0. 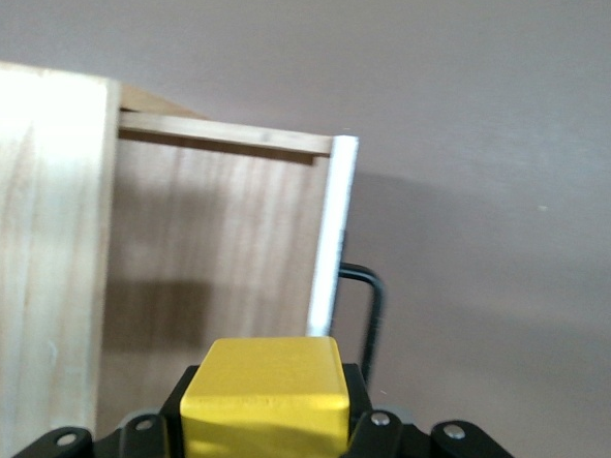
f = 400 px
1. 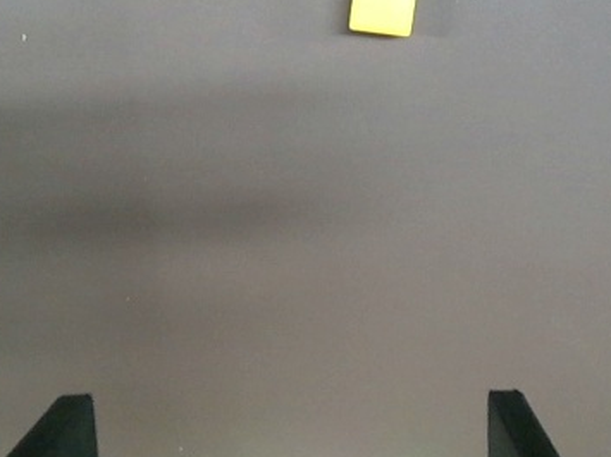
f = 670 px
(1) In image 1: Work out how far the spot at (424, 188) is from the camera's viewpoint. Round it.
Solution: 0.61 m
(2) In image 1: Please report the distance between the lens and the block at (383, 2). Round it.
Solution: 0.52 m
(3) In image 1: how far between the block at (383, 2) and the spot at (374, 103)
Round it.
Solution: 0.10 m
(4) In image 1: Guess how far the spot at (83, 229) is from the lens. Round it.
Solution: 0.65 m
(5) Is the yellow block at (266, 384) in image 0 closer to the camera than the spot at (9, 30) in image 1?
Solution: yes
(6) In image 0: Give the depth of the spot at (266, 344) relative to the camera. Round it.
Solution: 0.15 m
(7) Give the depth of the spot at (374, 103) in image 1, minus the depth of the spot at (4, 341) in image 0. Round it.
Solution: 0.39 m
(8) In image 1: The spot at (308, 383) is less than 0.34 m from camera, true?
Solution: no
